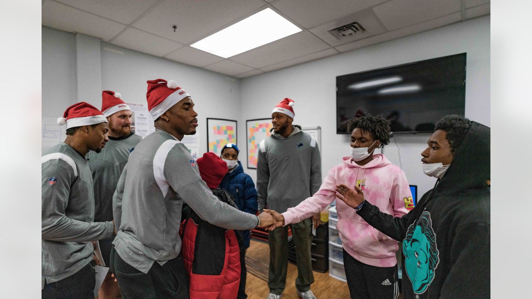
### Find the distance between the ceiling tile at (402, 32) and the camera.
2.67 metres.

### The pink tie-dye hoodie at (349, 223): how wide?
0.61 metres.

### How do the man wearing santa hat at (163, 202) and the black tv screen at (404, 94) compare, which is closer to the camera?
The man wearing santa hat.

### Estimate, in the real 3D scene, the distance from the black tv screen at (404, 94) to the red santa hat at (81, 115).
2.63 metres.

